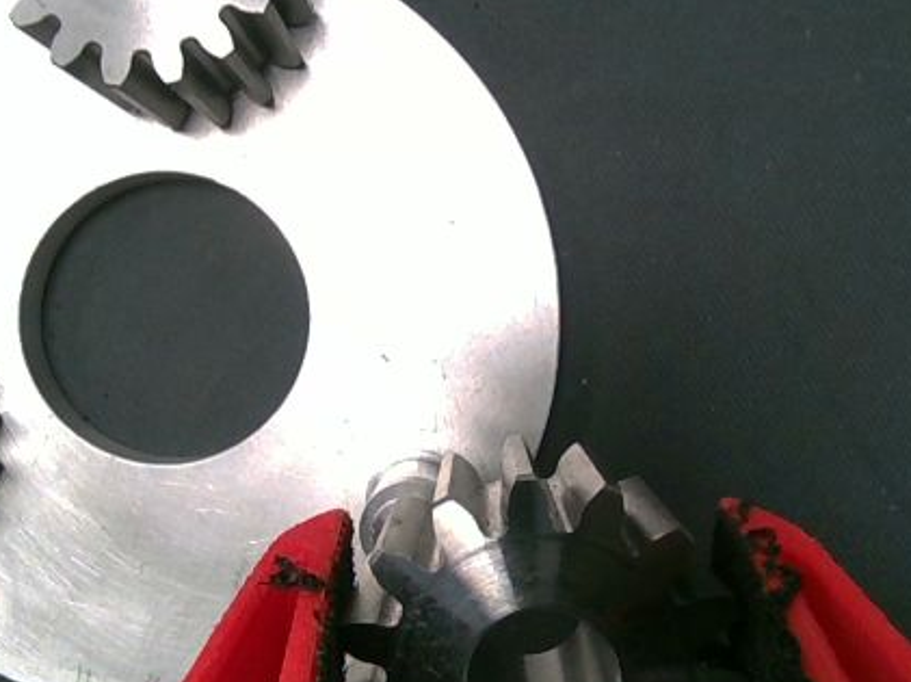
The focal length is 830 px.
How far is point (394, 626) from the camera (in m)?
0.083
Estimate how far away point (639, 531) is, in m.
0.085
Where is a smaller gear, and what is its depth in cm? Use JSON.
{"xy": [552, 659], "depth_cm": 8.6}
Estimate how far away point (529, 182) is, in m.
0.146
